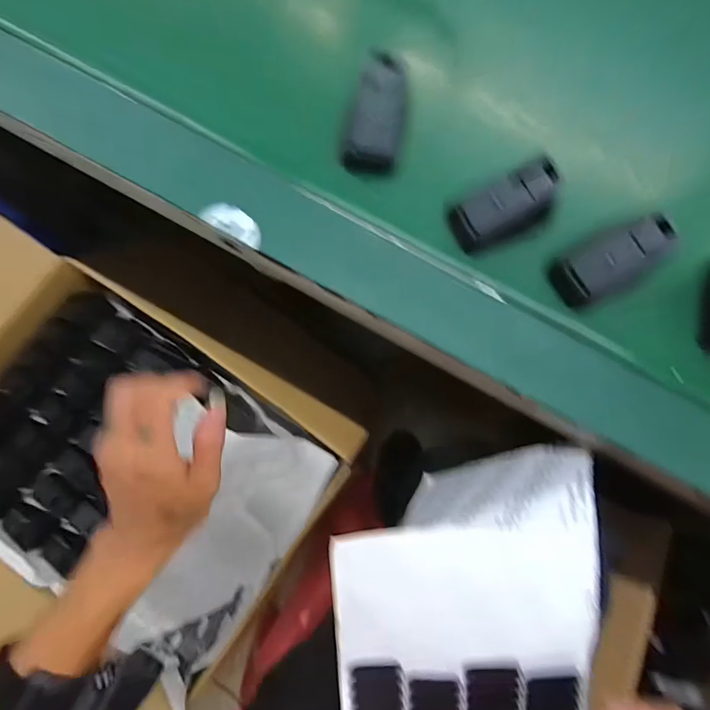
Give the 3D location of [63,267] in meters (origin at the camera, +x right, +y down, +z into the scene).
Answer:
(-0.421, -0.126, 0.584)

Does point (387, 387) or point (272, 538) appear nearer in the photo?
point (272, 538)

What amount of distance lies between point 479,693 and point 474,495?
0.432 ft

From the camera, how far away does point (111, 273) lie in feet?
2.975

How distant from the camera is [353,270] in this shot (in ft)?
2.595

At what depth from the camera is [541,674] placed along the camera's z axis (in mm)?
273

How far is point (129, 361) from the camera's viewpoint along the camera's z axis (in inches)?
23.77

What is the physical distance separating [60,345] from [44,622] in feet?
1.504

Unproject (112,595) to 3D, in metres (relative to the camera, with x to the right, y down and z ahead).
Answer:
(-0.163, 0.162, 0.272)

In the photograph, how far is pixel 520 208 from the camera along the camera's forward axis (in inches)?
10.00

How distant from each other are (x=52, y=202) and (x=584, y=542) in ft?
3.366

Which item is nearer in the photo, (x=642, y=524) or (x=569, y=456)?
(x=569, y=456)

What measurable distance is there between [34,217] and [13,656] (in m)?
0.849

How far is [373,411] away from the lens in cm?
78.2

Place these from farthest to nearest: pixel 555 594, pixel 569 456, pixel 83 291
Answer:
1. pixel 83 291
2. pixel 569 456
3. pixel 555 594

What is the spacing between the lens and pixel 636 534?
563 mm

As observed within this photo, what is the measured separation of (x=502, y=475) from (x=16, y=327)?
0.650 m

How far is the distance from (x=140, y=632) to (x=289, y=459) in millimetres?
291

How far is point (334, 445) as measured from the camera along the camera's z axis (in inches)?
21.89

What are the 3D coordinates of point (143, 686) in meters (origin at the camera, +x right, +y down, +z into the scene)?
(-0.151, 0.236, 0.288)

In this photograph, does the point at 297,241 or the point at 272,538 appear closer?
the point at 272,538

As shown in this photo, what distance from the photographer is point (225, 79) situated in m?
0.726

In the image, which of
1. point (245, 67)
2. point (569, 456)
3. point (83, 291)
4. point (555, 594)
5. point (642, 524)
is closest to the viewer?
point (555, 594)
